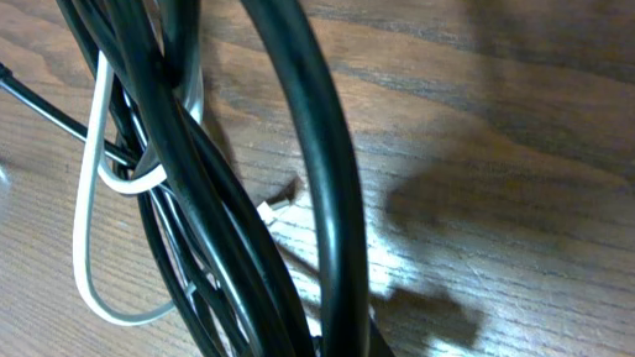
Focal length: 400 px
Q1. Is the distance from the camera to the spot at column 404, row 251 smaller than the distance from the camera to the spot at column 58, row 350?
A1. Yes

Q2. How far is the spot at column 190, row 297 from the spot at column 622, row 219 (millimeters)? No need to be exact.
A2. Around 123 mm

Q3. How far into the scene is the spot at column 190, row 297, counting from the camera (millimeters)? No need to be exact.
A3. Around 129 mm

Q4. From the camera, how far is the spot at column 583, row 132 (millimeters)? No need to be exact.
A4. Around 100 mm

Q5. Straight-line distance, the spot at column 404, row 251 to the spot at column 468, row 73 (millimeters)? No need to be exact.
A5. Around 53 mm

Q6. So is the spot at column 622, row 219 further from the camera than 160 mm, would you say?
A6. No

